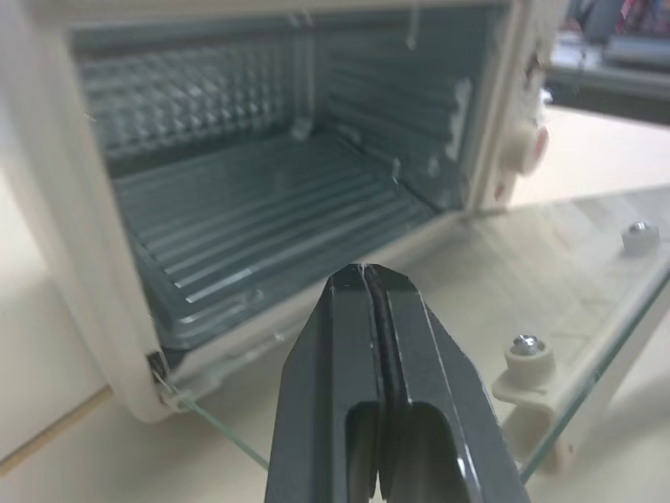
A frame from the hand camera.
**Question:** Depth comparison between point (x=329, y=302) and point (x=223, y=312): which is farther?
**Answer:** point (x=223, y=312)

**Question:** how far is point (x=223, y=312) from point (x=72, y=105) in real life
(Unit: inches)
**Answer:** 5.2 inches

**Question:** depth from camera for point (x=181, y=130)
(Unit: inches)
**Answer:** 13.9 inches

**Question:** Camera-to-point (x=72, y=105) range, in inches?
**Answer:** 4.6 inches

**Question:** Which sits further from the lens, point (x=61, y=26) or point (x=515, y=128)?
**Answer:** point (x=515, y=128)

